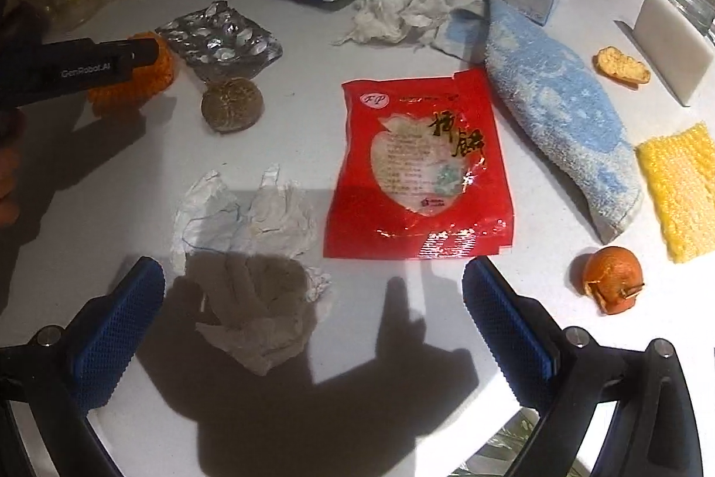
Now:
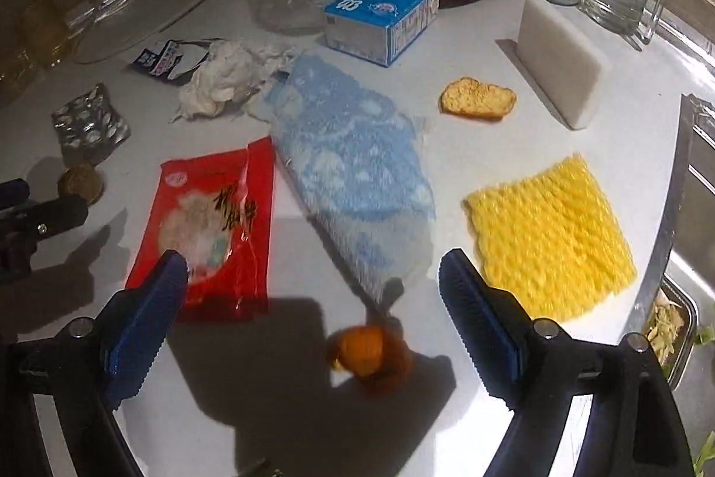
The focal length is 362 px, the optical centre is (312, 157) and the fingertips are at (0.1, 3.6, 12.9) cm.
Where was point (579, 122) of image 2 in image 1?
[689, 100]
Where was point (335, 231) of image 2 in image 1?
[575, 159]
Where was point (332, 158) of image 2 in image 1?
[553, 94]
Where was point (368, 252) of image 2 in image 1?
[608, 179]
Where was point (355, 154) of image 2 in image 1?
[571, 93]
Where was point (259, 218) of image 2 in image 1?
[489, 147]
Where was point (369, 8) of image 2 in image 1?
out of view
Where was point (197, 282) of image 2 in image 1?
[435, 210]
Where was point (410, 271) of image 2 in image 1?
[636, 199]
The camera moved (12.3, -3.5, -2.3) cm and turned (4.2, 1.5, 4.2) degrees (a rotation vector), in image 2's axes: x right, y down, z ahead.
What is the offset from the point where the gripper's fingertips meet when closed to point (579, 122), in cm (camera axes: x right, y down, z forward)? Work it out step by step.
Same point in image 1: (689, 100)
Lens distortion: too large to triangulate
Depth by eye ≈ 21.4 cm
Right of the camera ≈ 19.8 cm
Down from the camera ≈ -2.7 cm
Offset = (right, down, depth) − fingertips = (19.8, -2.7, 21.4) − (0.1, 3.6, 12.9) = (19.7, -6.3, 8.5) cm
Would closing now pinch that exact spot? no
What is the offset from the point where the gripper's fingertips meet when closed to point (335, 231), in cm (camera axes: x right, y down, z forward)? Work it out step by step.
Same point in image 1: (575, 159)
Lens distortion: too large to triangulate
Depth by eye ≈ 18.1 cm
Right of the camera = (x − centre x) × depth / focal length = (335 − 312) × 18.1 / 362 = 1.2 cm
Down from the camera = (y − centre y) × depth / focal length = (231 − 157) × 18.1 / 362 = 3.7 cm
Offset = (right, down, depth) − fingertips = (1.2, 3.7, 18.1) − (0.1, 3.6, 12.9) = (1.1, 0.1, 5.2) cm
Would closing now pinch that exact spot? no
